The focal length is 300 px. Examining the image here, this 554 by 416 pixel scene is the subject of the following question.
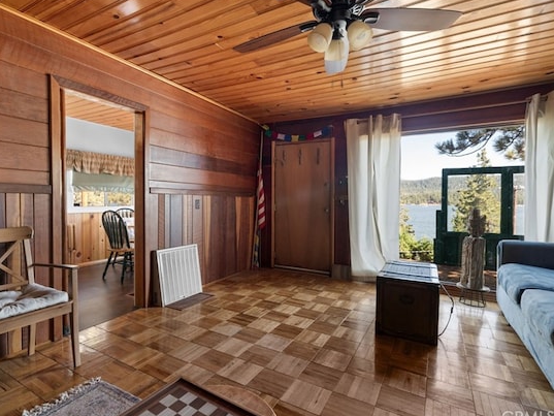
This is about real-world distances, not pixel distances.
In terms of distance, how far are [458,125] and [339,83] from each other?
1.63m

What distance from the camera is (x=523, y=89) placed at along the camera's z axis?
3369 millimetres

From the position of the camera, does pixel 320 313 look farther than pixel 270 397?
Yes

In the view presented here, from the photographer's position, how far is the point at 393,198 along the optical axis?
12.9 ft

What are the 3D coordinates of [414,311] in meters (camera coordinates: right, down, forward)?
(1.05, 0.80, 2.37)

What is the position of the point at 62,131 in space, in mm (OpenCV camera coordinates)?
(-1670, -594, 2179)

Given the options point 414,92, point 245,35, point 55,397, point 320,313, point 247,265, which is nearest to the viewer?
point 55,397

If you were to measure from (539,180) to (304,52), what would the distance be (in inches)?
109

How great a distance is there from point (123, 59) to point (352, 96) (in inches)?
98.1

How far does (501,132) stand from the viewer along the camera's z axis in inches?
144

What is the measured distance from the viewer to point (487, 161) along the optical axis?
12.2 feet

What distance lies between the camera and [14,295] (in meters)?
1.78

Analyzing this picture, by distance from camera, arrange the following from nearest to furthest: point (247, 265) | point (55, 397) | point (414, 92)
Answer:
1. point (55, 397)
2. point (414, 92)
3. point (247, 265)

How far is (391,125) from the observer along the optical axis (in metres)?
3.88

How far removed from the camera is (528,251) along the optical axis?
2834 millimetres

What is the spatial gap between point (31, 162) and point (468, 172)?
4460 millimetres

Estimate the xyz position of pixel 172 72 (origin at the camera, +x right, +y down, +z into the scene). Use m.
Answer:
(-1.04, -1.34, 2.84)

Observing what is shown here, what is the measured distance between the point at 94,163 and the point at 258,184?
285cm

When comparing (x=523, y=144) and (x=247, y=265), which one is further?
(x=247, y=265)

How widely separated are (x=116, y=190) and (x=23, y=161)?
140 inches

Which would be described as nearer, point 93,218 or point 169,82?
point 169,82

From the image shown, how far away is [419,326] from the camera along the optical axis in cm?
236

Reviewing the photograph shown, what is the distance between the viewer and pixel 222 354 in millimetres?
2062
